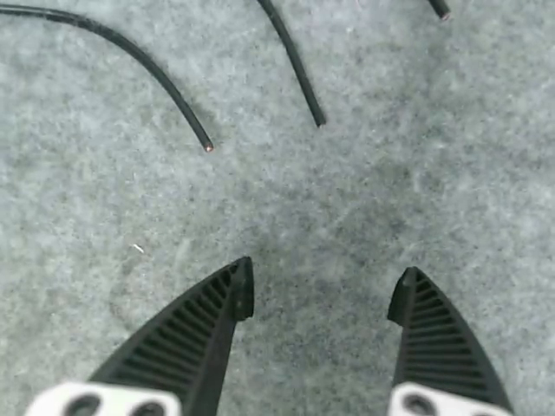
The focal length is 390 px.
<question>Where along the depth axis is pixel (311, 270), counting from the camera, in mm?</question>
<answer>It's about 137 millimetres away.</answer>
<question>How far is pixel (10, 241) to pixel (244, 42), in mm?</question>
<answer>About 110 millimetres.</answer>
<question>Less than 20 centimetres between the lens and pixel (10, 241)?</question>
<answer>yes</answer>
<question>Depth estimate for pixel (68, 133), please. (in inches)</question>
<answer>Pixel (68, 133) sits about 5.6 inches away.</answer>
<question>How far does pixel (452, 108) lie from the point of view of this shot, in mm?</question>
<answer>About 144 millimetres.</answer>
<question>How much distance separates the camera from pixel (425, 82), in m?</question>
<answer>Around 0.145 metres.</answer>
